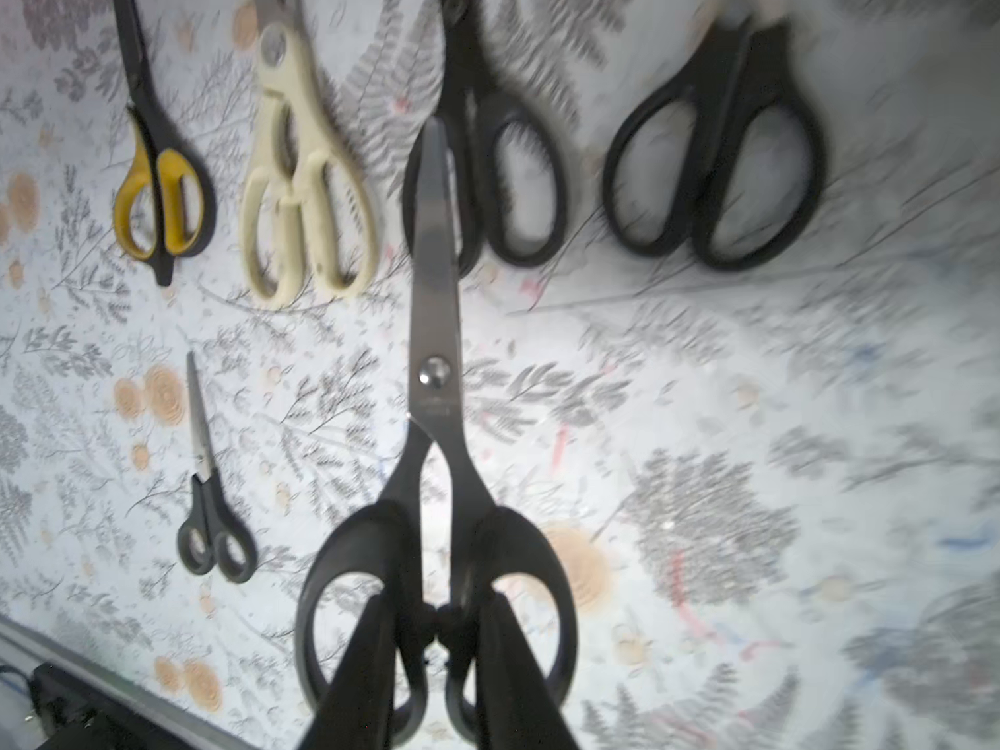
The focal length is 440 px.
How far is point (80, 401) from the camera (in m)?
0.336
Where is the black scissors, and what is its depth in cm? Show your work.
Position in the image: (734, 78)
Opposite edges: (672, 78), (822, 190)
Size in pixels = √((822 − 672)² + (190 − 78)²) = 187 px
Physical size ≈ 5.9 cm
Distance = focal length × physical size ÷ size in pixels = 440 × 5.9 ÷ 187 = 13.9 cm
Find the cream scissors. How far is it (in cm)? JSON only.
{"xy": [286, 70], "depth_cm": 20.8}
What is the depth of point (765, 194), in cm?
15.4
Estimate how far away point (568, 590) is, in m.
0.091
